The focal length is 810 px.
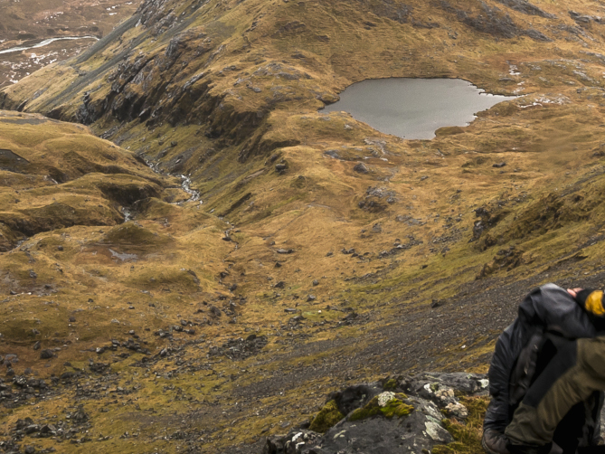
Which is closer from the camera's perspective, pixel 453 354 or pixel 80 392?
pixel 453 354

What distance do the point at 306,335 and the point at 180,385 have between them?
13422 mm

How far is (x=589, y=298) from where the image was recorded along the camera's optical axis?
38.6 ft

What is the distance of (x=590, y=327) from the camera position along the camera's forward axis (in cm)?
1153

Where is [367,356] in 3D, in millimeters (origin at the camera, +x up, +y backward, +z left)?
(-9432, -62585, -4861)

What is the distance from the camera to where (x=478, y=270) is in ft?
262

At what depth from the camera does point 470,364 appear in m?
49.2

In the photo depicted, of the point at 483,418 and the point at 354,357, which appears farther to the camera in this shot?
the point at 354,357

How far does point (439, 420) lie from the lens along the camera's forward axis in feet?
45.3

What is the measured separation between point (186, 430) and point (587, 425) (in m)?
47.0

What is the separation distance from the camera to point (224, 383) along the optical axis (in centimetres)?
6639

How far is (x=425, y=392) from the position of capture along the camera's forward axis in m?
15.4

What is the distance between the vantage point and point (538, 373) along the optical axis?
12182 millimetres

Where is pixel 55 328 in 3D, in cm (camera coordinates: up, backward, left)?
(-932, -7881, 2344)

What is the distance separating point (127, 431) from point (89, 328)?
22.9 metres

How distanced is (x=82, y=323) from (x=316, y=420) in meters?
68.6

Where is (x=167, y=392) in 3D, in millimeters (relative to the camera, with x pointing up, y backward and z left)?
(-12864, -66727, 10727)

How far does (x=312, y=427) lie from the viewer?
16.1 metres

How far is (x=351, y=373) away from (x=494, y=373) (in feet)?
155

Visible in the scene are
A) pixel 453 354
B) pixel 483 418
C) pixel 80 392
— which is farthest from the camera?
pixel 80 392

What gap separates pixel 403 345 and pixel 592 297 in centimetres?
5132

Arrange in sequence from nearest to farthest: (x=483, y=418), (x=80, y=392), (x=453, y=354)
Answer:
(x=483, y=418)
(x=453, y=354)
(x=80, y=392)
